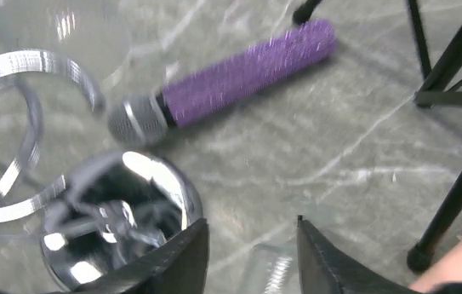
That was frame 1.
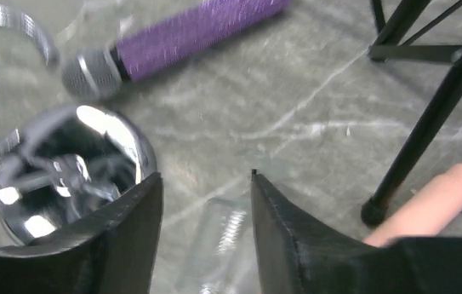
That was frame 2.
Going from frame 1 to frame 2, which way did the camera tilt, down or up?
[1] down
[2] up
1
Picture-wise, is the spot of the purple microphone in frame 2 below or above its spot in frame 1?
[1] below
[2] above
2
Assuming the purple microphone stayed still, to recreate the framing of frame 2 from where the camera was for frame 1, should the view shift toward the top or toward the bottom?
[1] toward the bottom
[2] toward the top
1
